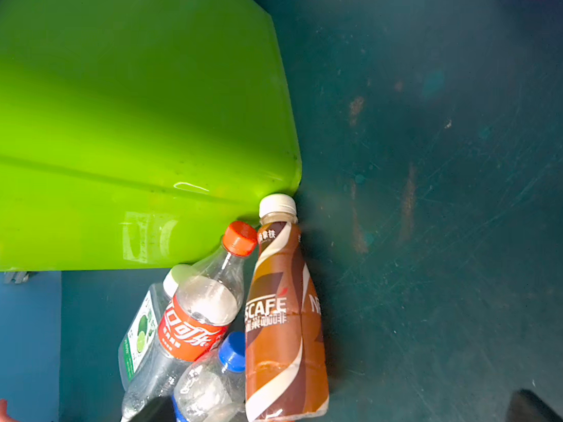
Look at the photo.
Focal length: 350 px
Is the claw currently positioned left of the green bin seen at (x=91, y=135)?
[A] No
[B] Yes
[A] No

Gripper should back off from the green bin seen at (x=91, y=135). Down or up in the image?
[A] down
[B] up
[A] down

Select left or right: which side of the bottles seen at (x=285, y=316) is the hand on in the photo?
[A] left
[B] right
[B] right

